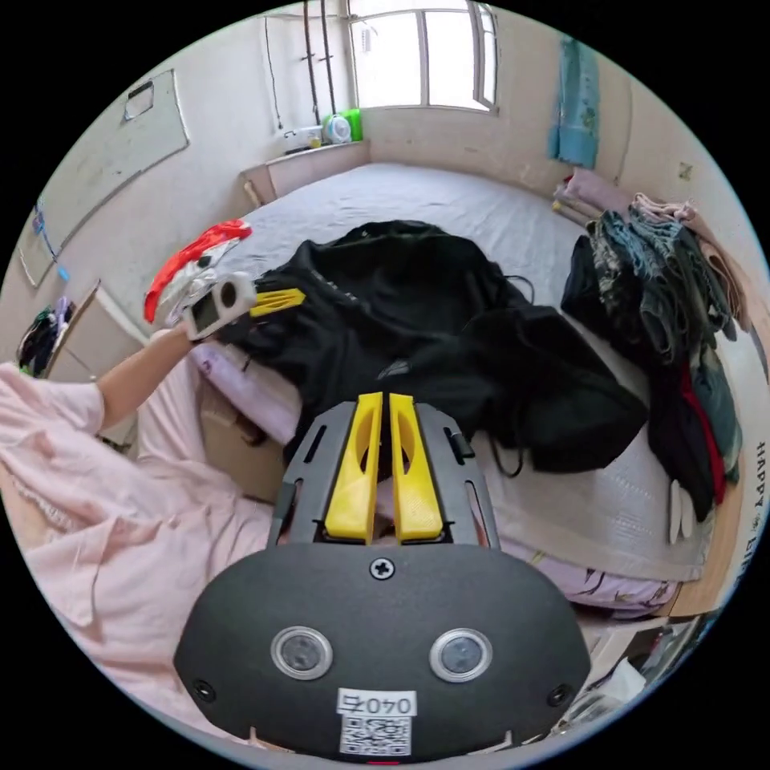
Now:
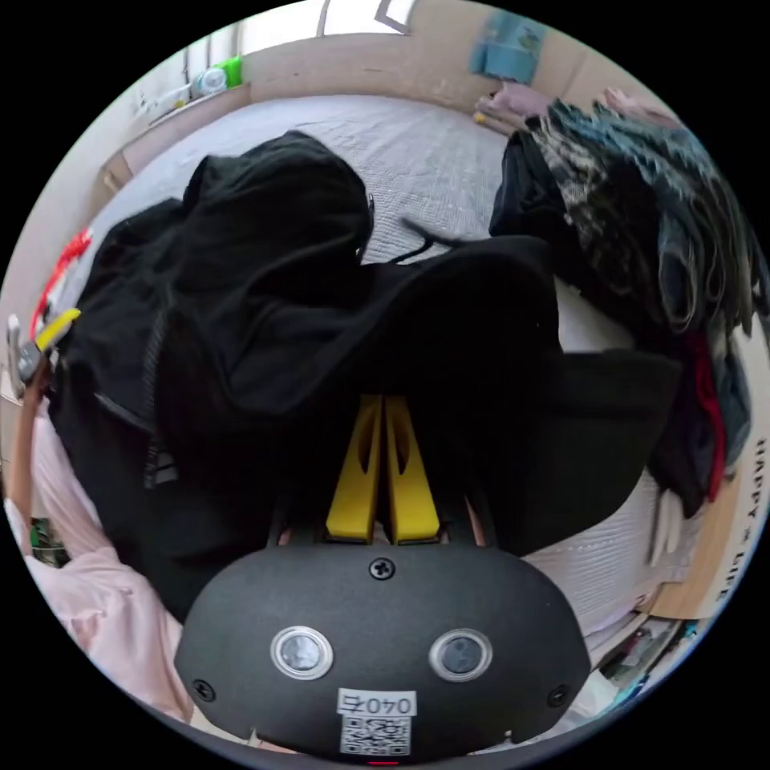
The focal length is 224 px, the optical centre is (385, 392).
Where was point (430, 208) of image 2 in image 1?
[529, 290]
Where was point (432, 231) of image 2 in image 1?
[531, 304]
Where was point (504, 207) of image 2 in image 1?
[569, 292]
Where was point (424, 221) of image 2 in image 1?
[527, 298]
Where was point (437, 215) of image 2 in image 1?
[533, 295]
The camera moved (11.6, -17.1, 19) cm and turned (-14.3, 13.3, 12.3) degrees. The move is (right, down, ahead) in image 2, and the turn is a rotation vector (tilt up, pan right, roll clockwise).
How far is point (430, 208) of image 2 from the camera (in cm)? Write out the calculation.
Match in image 1: (529, 290)
Lens distortion: too large to triangulate
Depth ~ 23.6 cm
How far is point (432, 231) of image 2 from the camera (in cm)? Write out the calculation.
Match in image 1: (531, 304)
Lens distortion: too large to triangulate
Depth ~ 22.1 cm
